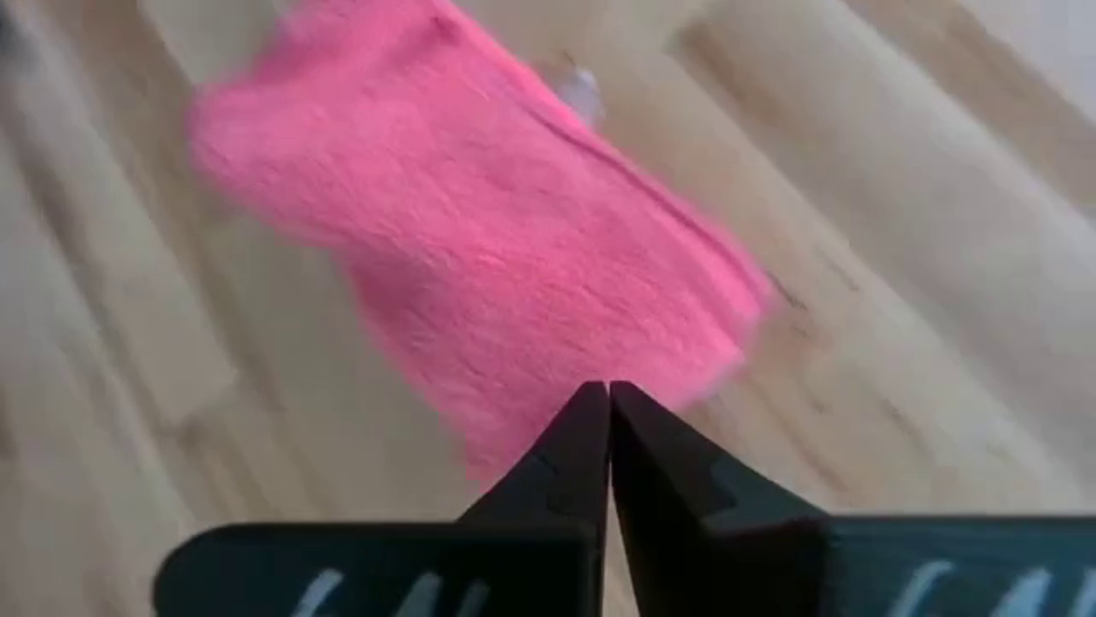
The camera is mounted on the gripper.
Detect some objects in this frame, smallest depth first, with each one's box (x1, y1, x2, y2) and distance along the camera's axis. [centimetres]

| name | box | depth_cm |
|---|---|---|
| pink cloth | [192, 0, 769, 480] | 16.6 |
| small white object | [555, 67, 605, 127] | 17.3 |

